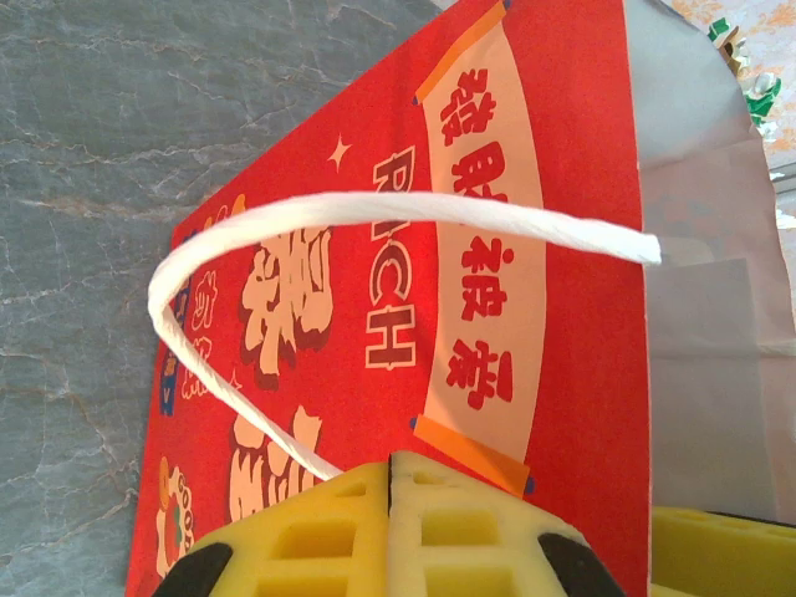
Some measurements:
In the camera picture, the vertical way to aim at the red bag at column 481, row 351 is up.
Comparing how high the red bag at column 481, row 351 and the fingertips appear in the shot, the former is higher.
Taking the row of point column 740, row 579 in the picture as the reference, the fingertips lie above it.
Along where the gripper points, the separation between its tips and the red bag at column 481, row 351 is 16 mm.
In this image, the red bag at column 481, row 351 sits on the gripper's right.
